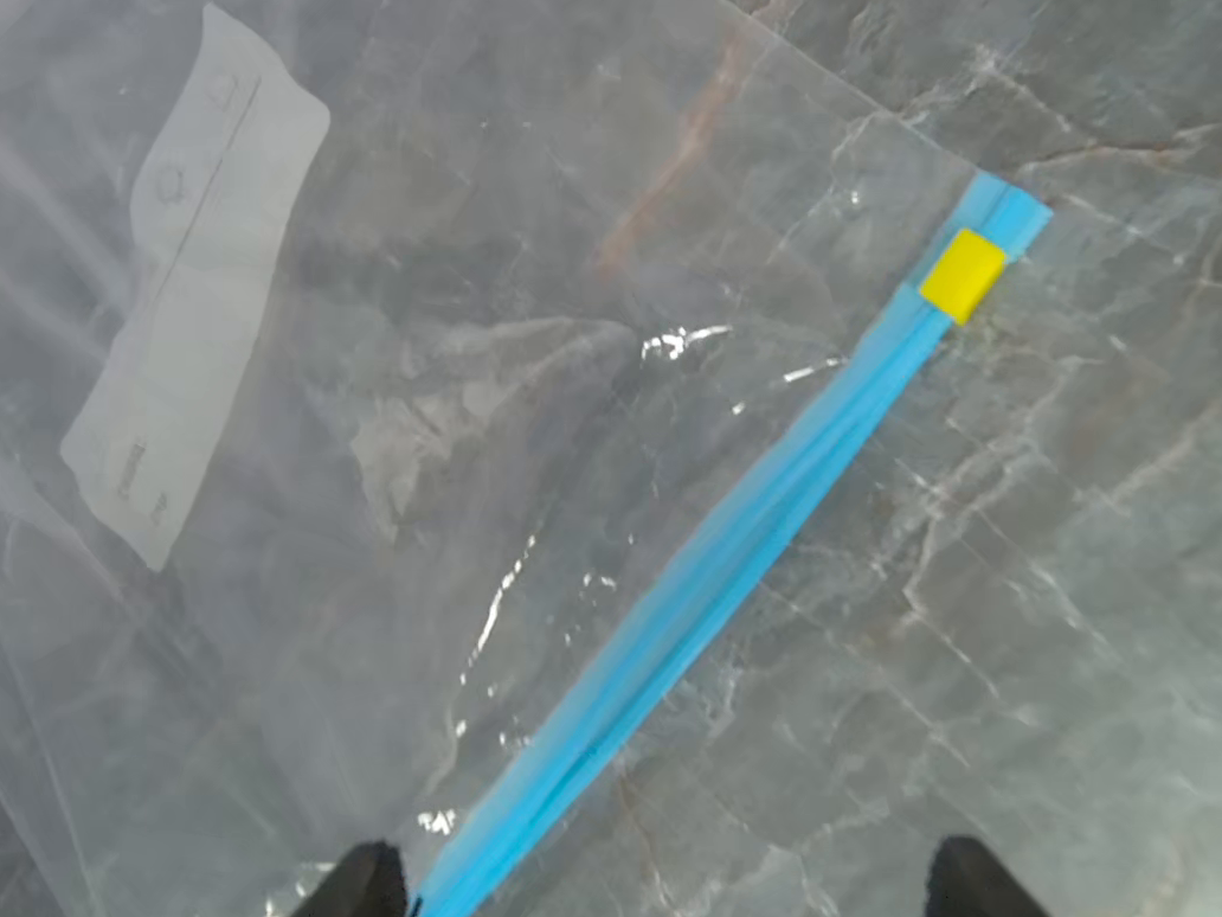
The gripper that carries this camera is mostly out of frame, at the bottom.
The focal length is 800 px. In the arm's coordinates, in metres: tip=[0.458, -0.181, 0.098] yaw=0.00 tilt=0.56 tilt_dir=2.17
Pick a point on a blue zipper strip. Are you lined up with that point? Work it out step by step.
Blue zipper strip: at (722, 559)
Spot straight below the gripper: (777, 678)
Error right in the image: about -0.010 m
Error up in the image: about 0.024 m
Image right, in the arm's axes = (cos(yaw), sin(yaw)) = (cos(0.00), sin(0.00)) = (1.000, 0.000)
Image up, in the arm's axes = (-sin(yaw), cos(yaw)) = (0.000, 1.000)
Move = error right * image right + error up * image up = -0.010 * (1.000, 0.000) + 0.024 * (0.000, 1.000) = (-0.010, 0.024) m
Target = tip + move = (0.458, -0.181) + (-0.010, 0.024) = (0.448, -0.157) m
Distance to move = sqrt((-0.010)^2 + 0.024^2) = 0.026 m
Lined up (within 0.02 m)? 0.026 >= 0.02, so no
